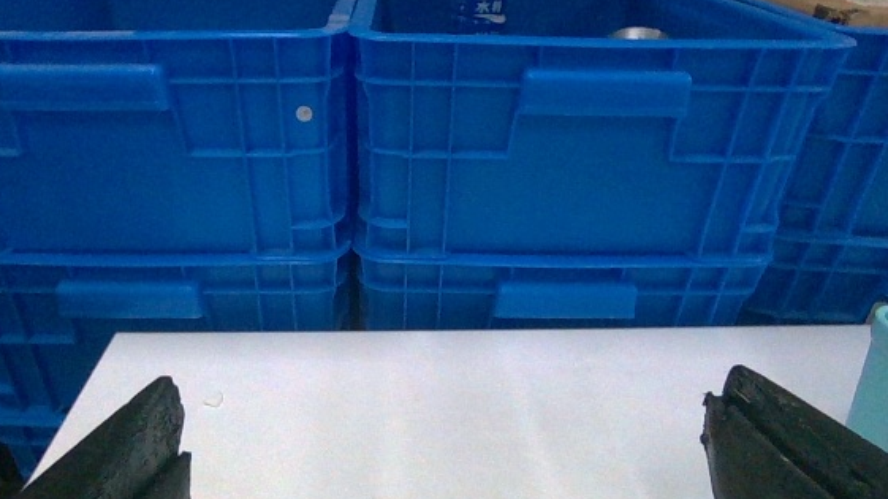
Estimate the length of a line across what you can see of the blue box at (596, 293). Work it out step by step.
Actual size ≈ 29.9 cm
Opposite edges: (359, 289), (747, 297)
Apparent size = sqrt((747 - 359)^2 + (297 - 289)^2) = 388 px
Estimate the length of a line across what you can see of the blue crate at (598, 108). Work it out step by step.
Actual size ≈ 30.0 cm
Opposite edges: (357, 106), (815, 110)
Apparent size = sqrt((815 - 357)^2 + (110 - 106)^2) = 458 px
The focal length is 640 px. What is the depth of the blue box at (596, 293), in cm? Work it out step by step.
Depth = focal length * actual size / apparent size = 640 * 29.9 / 388 = 49.3 cm
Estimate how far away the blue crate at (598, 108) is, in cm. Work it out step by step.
Depth = focal length * actual size / apparent size = 640 * 30.0 / 458 = 41.9 cm
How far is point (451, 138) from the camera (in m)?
0.42
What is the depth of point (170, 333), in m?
0.47
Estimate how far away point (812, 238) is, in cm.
49.6
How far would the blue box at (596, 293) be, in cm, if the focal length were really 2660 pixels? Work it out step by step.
Depth = focal length * actual size / apparent size = 2660 * 29.9 / 388 = 205.0 cm
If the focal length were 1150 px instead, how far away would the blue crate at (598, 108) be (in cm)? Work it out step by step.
Depth = focal length * actual size / apparent size = 1150 * 30.0 / 458 = 75.3 cm
